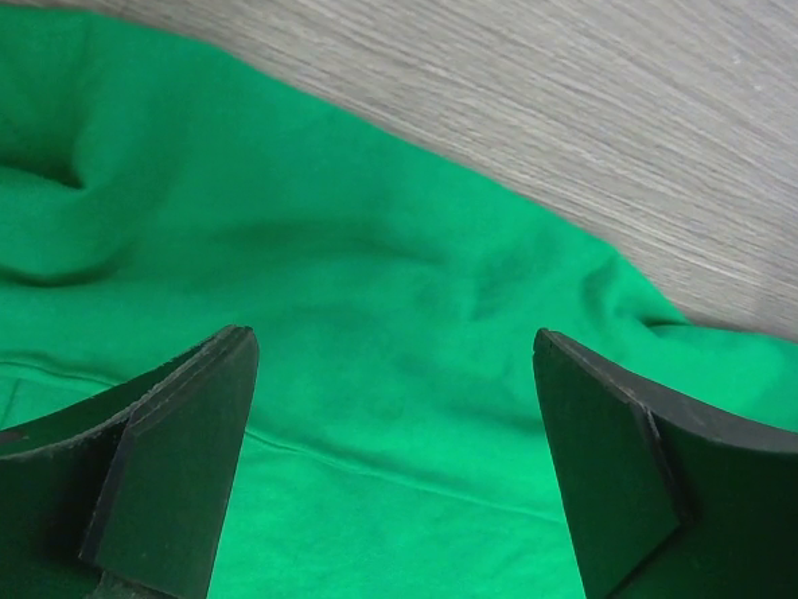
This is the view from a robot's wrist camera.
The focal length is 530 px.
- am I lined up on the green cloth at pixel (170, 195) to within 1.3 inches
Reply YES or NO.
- NO
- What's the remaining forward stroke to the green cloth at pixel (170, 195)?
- 5.4 centimeters
